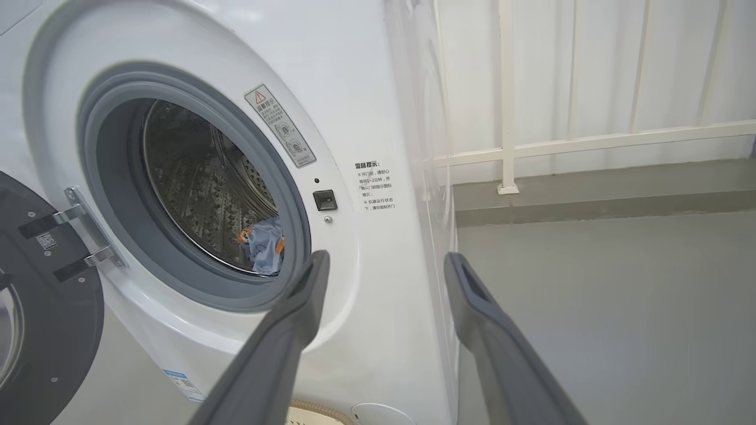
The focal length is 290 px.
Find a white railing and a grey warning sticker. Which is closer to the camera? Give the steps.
White railing: at (468, 158), depth ≈ 100.0 cm
Grey warning sticker: at (261, 99), depth ≈ 26.1 cm
Comparison: 26.1 < 100.0
Closer: grey warning sticker
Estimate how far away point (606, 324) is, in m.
0.596
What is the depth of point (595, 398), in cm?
47.5
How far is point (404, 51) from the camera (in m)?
0.226
